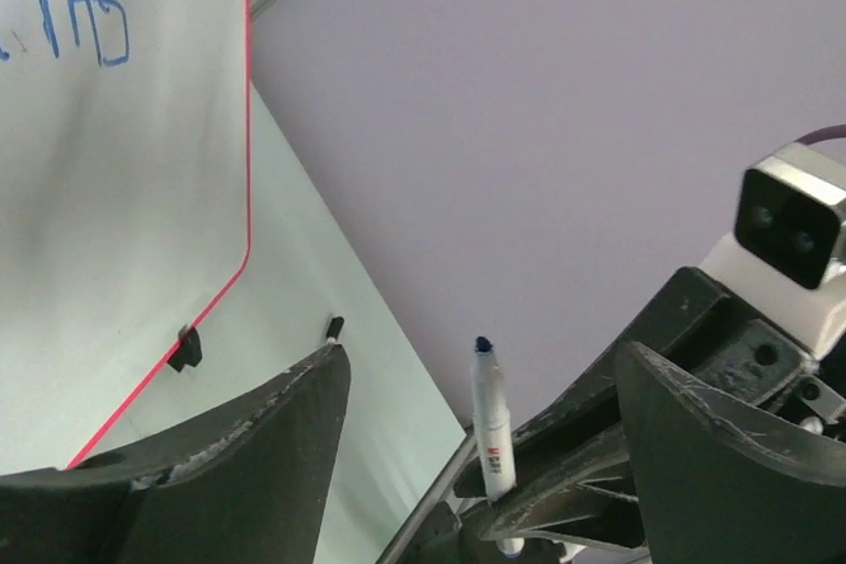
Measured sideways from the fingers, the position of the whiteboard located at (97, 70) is 19.5 cm left.
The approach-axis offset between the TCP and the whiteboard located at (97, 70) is 17.9 cm.
